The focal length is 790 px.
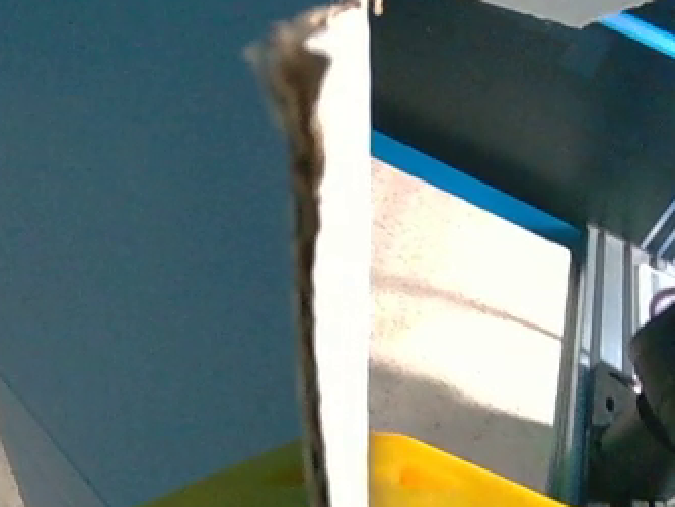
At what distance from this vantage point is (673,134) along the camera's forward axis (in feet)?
2.467

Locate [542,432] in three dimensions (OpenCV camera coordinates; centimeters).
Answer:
(15.1, 13.2, 59.3)

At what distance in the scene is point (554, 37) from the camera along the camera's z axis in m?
0.739

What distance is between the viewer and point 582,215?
2.730 ft

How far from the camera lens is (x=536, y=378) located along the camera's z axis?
0.635 m

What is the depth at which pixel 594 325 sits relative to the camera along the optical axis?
28.03 inches

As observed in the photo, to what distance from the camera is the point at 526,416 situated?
60.0cm

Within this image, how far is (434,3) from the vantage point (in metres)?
0.756

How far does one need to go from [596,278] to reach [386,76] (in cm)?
29.4

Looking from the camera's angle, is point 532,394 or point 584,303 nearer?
point 532,394

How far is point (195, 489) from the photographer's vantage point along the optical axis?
0.255ft

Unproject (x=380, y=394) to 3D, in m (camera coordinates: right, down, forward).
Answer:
(0.030, 0.099, 0.568)

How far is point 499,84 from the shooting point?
30.77 inches

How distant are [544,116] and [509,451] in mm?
362

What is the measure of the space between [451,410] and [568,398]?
4.36 inches

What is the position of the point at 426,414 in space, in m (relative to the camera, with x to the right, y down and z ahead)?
(0.063, 0.113, 0.568)

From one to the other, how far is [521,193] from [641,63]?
0.184 meters

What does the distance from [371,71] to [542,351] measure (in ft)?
1.113

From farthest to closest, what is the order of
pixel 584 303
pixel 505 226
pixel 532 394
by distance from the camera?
pixel 505 226 > pixel 584 303 > pixel 532 394

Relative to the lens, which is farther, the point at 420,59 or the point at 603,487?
the point at 420,59

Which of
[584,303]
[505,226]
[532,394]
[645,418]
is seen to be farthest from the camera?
[505,226]

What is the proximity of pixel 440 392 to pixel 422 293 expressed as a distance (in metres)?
0.102

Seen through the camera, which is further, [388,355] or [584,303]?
[584,303]
